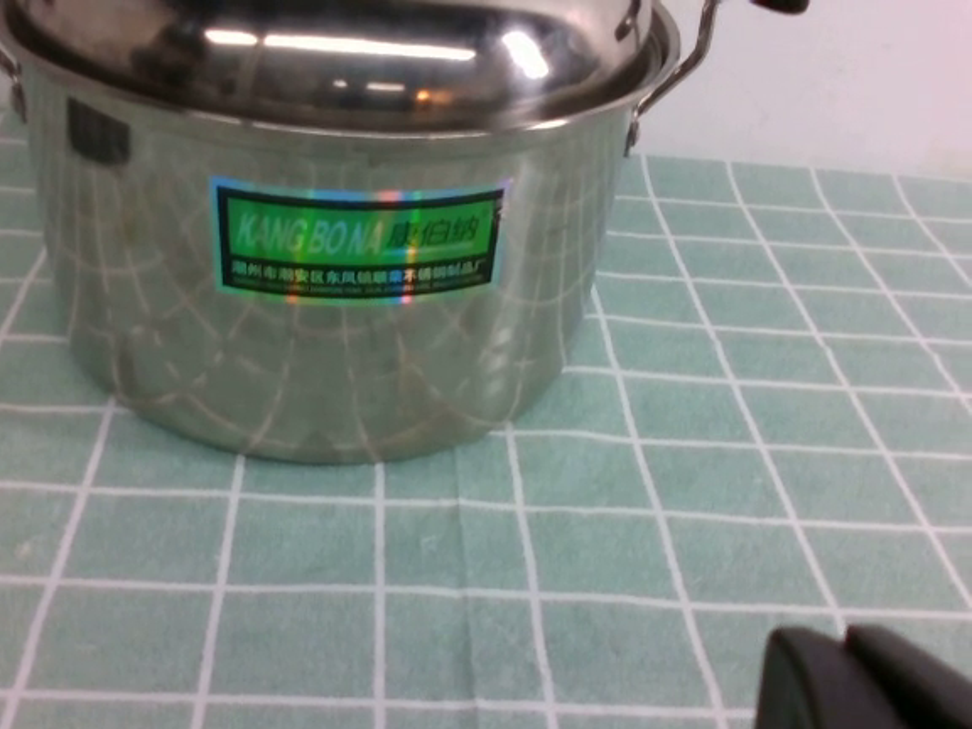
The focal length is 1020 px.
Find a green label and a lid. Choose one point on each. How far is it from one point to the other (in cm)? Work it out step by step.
Green label: pixel (314, 245), depth ≈ 29.7 cm
Lid: pixel (382, 66), depth ≈ 27.5 cm
Difference across the image ≈ 4.8 cm
Depth difference = 29.7 - 27.5 = 2.2 cm
Straight-line distance = sqrt(difference across the image^2 + depth difference^2) = sqrt(4.8^2 + 2.2^2) = 5.3 cm
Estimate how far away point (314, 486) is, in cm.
35.5
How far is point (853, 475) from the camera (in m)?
0.39
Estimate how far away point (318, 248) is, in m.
0.30
